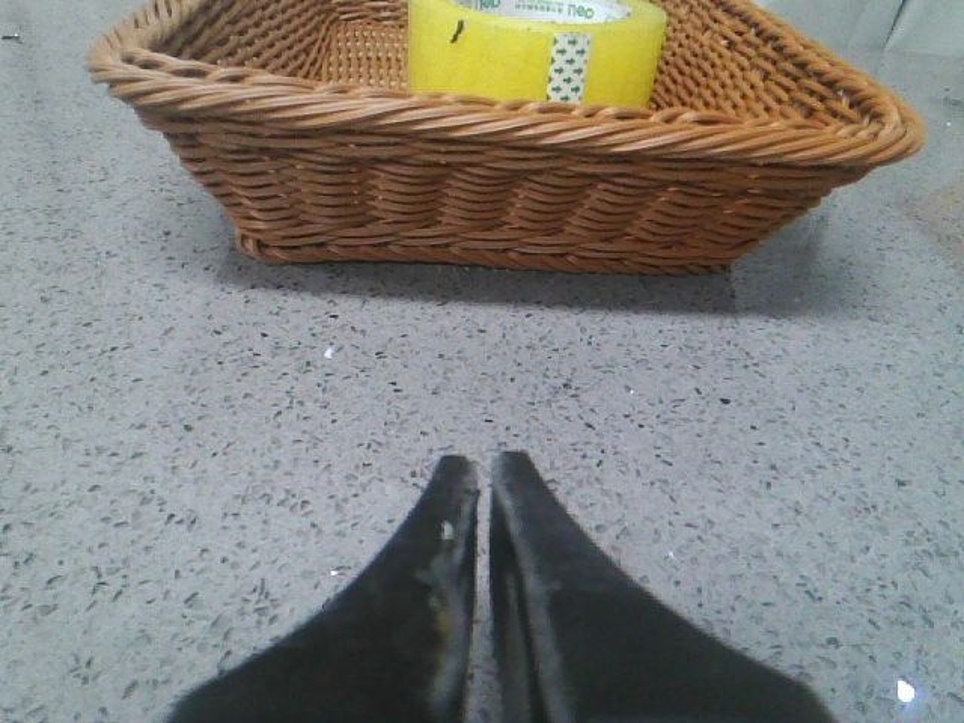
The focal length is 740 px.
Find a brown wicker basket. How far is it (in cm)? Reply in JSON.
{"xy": [279, 98], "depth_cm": 18.7}
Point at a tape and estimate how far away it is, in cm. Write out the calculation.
Location: (580, 51)
Edges: (408, 52), (660, 52)
Apparent size = 660 - 408 = 252 px
Physical size ≈ 10.3 cm
Distance = focal length × physical size / apparent size = 740 × 10.3 / 252 = 30.2 cm
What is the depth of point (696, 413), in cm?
20.6
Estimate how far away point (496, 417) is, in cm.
19.7
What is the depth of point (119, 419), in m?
0.185
